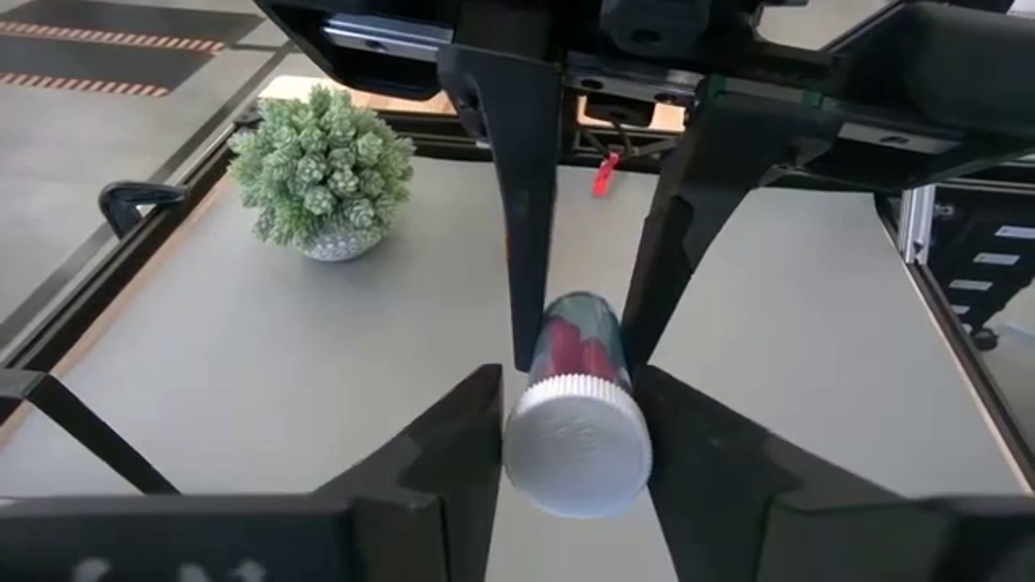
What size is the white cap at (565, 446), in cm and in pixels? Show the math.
Real size ~ 2.5 cm
Edges: (503, 446), (650, 446)
Size in pixels = 650 - 503 = 147 px
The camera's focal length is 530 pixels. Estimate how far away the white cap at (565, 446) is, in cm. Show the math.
Distance = focal length * real size / size in pixels = 530 * 2.5 / 147 = 9.0 cm
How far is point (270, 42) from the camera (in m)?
2.71
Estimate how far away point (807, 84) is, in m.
0.13
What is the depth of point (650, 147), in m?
0.59
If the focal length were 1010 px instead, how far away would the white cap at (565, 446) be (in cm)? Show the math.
Distance = focal length * real size / size in pixels = 1010 * 2.5 / 147 = 17.2 cm
